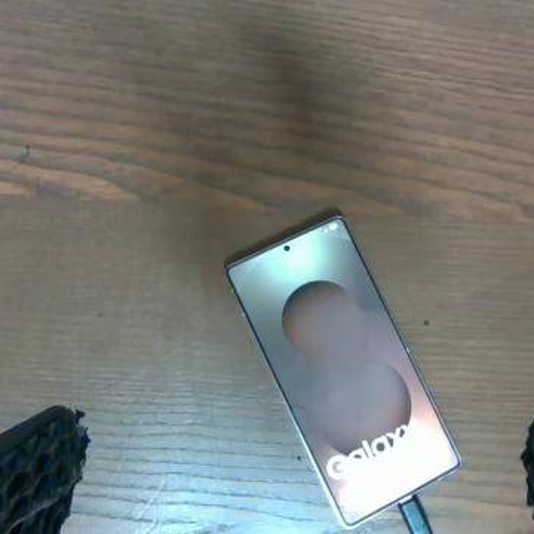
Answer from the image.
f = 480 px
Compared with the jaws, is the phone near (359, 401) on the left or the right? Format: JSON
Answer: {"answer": "right"}
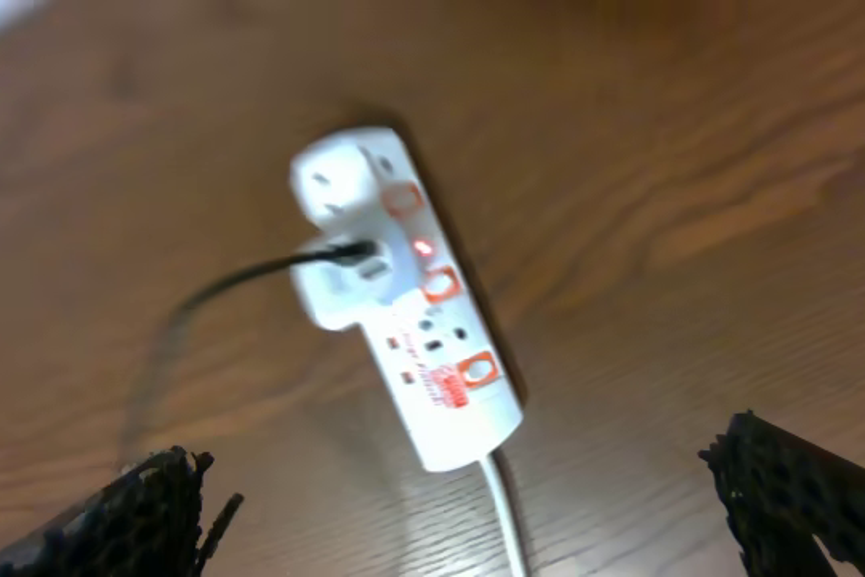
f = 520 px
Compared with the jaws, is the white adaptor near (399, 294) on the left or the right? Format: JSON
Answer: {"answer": "left"}
